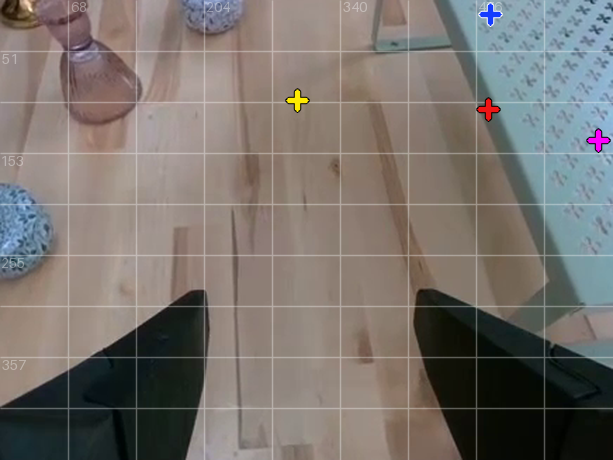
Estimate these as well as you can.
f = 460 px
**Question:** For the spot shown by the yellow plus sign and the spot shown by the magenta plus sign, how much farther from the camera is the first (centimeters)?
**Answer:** 19.5 cm

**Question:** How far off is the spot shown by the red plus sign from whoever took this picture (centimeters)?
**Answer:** 22.2 cm

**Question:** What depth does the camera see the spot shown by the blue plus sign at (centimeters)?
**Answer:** 24.9 cm

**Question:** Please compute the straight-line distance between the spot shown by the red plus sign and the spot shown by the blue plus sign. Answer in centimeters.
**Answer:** 6.4 cm

